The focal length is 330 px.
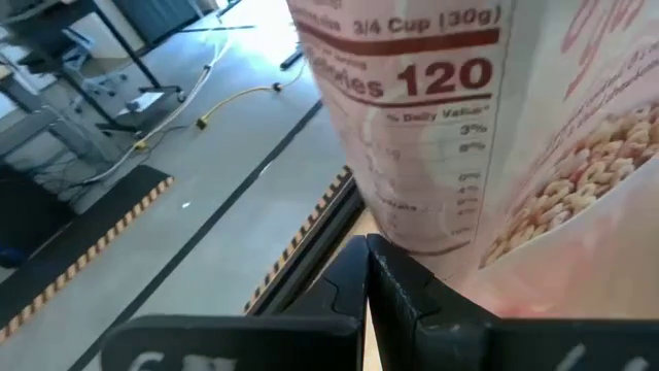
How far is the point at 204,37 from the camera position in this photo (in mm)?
3599

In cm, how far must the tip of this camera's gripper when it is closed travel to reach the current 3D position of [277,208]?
147.0

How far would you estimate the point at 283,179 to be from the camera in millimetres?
1670

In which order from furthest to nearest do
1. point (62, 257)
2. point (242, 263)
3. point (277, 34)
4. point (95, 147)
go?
point (277, 34) > point (95, 147) > point (62, 257) > point (242, 263)

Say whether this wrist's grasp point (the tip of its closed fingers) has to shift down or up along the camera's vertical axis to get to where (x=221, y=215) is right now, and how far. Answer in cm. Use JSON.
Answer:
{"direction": "down", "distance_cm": 11.4}

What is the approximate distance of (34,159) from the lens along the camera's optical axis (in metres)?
2.241

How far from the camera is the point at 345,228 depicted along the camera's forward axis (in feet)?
0.979

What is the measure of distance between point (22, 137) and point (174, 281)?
1556mm

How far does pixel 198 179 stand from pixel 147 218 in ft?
1.114

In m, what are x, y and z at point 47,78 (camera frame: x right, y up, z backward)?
(-2.179, 0.842, -2.522)

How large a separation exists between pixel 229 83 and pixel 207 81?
302 mm

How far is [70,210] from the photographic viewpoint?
2114mm

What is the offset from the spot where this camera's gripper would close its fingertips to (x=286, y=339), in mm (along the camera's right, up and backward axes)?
(-15, 3, 74)

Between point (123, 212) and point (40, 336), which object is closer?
point (40, 336)

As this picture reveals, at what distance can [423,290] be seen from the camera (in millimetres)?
68

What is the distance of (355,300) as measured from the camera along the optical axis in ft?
0.209

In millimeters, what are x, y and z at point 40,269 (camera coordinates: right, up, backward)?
(-1624, -447, -1833)

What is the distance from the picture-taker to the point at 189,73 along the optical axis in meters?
3.017

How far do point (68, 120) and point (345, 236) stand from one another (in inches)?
113.02

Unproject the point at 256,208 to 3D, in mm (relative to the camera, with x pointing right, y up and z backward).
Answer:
(-363, -94, -1597)

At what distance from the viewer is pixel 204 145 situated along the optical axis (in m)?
2.144

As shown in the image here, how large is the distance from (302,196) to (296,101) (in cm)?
83.9

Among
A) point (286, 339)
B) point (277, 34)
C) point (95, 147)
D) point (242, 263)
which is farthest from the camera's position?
point (277, 34)

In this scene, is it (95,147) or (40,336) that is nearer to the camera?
(40,336)

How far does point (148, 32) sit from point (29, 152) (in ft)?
5.941

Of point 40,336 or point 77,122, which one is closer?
point 40,336

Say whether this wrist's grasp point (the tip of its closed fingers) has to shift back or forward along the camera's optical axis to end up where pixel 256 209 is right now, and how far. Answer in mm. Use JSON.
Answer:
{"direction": "forward", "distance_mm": 1482}
